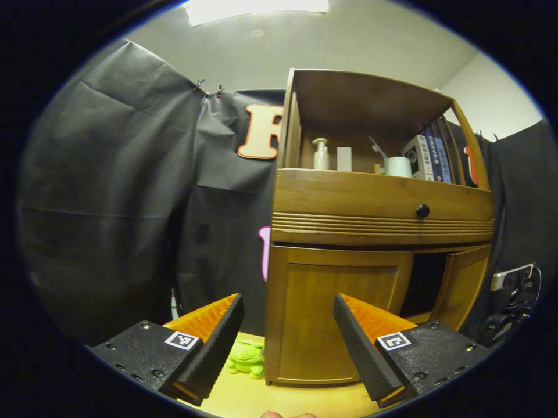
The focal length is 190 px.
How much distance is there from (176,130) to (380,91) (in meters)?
0.779

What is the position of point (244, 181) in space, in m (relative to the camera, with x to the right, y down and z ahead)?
(-0.139, -0.127, 0.741)

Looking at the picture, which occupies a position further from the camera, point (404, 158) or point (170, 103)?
point (170, 103)

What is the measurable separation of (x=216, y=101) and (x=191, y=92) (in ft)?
0.593

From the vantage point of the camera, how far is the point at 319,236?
0.309m

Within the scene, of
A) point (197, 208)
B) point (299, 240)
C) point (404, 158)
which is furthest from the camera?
point (197, 208)

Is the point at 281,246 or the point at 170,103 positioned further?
the point at 170,103

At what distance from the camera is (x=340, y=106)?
0.598 meters

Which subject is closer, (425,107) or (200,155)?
(425,107)

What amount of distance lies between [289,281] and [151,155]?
0.591m

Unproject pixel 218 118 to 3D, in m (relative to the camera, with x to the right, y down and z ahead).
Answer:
(-0.312, -0.516, 0.804)

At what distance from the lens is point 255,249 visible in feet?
2.321

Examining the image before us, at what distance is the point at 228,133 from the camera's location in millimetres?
803

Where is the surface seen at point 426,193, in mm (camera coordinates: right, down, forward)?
(283, -37, 276)

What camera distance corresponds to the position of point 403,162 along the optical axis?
1.419 feet

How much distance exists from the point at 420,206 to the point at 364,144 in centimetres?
52.8

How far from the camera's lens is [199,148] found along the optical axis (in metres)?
0.720

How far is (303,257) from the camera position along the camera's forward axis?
0.317 meters

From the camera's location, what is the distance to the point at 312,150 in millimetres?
741

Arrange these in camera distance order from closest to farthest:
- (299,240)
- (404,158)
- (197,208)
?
(299,240) < (404,158) < (197,208)

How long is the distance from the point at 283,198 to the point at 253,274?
50.3cm

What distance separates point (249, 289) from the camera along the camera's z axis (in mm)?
697

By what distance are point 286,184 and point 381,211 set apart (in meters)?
0.179
